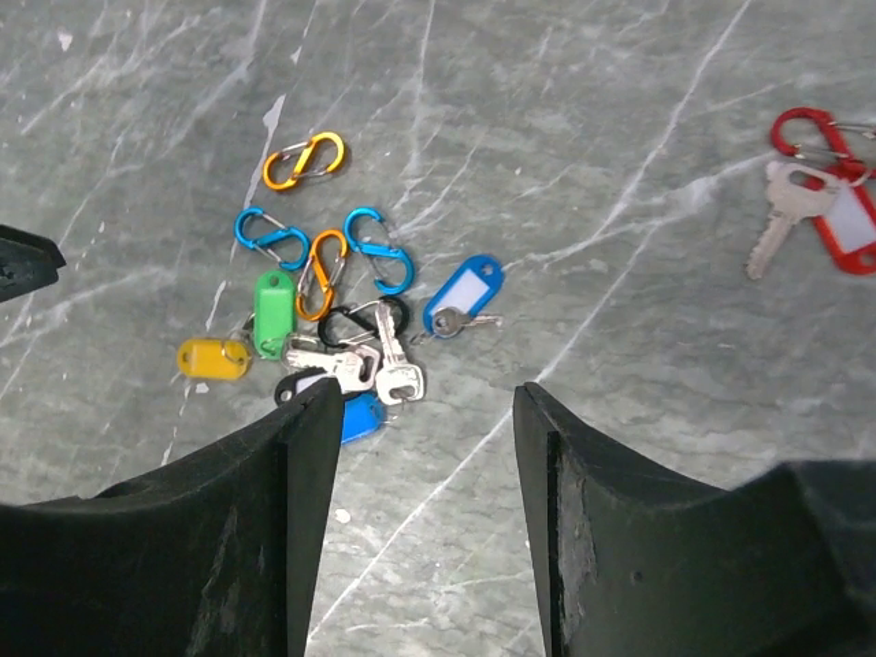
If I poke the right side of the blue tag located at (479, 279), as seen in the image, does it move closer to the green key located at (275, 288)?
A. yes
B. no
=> A. yes
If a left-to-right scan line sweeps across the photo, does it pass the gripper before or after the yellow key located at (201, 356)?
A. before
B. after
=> B. after
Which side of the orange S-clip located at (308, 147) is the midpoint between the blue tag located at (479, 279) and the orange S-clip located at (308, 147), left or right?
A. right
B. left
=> A. right
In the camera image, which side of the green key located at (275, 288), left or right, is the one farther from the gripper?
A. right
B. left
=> B. left
